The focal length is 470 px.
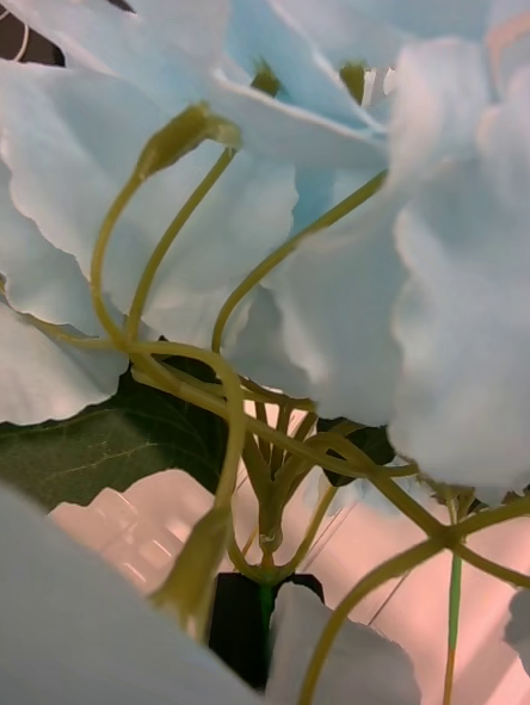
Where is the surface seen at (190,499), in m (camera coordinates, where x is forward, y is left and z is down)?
(0.290, 0.046, 0.091)

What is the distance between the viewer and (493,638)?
25.4 centimetres

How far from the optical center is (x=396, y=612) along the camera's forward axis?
0.267 m

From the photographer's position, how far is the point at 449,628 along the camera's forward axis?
0.863 ft

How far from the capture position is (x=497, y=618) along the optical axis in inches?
10.21

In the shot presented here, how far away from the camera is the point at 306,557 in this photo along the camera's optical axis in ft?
0.892

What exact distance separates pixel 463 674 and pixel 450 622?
0.026 m

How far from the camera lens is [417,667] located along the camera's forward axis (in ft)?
0.858

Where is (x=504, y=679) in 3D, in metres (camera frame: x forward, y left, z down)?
(0.231, -0.120, 0.164)

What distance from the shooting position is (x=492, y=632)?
25.7 cm

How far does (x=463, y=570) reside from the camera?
26.7 cm

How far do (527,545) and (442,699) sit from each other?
9.7 centimetres

